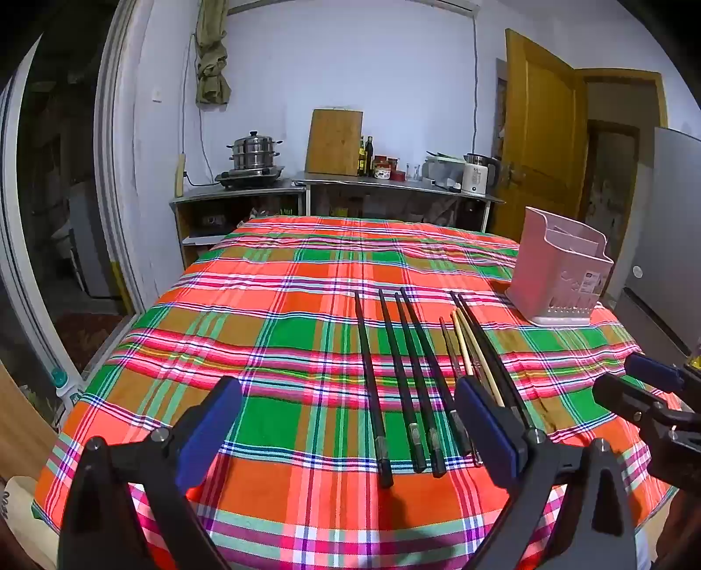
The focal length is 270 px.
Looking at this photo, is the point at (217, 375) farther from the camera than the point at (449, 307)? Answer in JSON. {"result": false}
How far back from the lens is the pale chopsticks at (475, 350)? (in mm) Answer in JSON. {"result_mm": 251}
